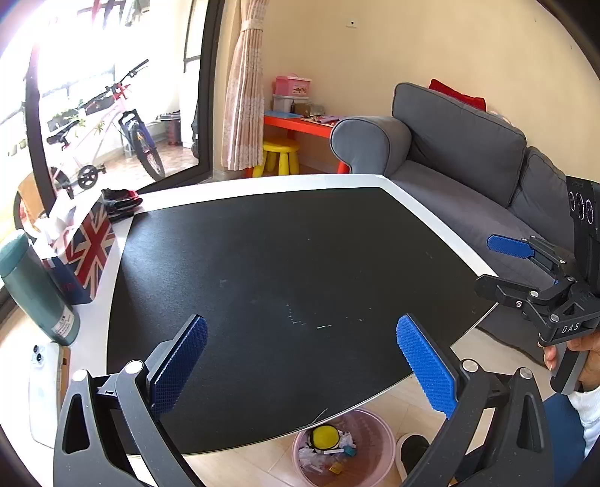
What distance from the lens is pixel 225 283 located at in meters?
0.30

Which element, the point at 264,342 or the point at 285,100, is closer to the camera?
the point at 264,342

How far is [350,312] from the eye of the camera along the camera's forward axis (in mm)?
290

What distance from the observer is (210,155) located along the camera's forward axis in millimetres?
1406

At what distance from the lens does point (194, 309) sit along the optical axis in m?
0.26

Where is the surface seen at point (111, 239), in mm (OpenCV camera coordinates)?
(-350, -27, 315)

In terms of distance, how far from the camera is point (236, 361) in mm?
222

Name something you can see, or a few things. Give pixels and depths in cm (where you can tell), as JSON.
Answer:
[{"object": "pink bin", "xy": [378, 442], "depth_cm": 37.3}, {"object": "flag-printed tissue box", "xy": [84, 251]}, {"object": "green bottle", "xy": [35, 289]}, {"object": "phone", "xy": [41, 390]}]

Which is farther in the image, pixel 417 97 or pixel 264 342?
pixel 417 97

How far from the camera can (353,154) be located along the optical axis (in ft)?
2.47

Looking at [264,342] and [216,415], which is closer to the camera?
[216,415]

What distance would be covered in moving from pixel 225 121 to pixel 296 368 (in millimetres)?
1432

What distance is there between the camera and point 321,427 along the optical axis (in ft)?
1.56

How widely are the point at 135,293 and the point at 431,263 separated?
498 mm

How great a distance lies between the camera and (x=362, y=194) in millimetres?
569

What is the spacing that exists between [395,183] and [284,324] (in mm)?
645

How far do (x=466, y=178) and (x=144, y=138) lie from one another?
6.589 feet

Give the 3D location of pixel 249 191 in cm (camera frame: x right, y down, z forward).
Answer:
(-12.0, -14.2, 50.1)
